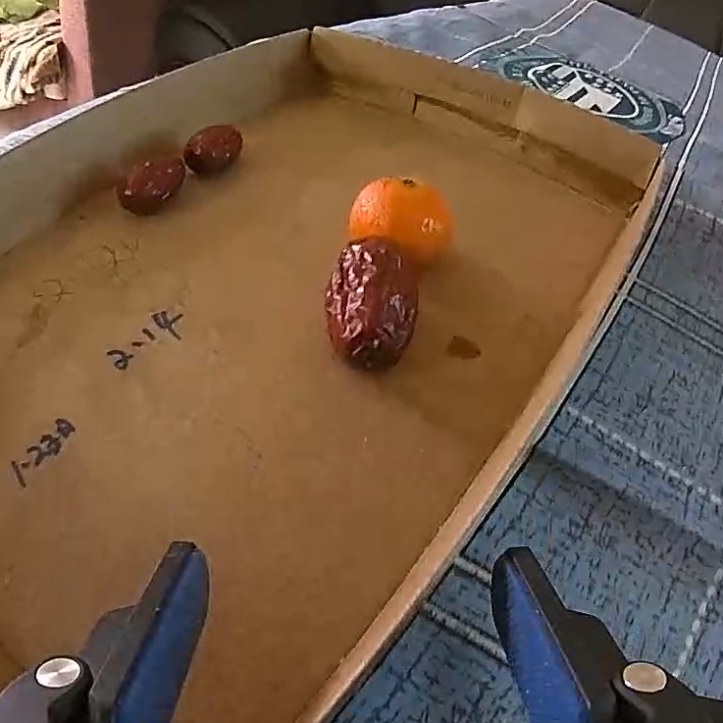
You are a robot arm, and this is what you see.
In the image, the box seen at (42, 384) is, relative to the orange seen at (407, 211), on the left.
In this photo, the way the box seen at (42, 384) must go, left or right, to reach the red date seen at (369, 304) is right.
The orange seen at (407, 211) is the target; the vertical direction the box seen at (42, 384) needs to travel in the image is up.
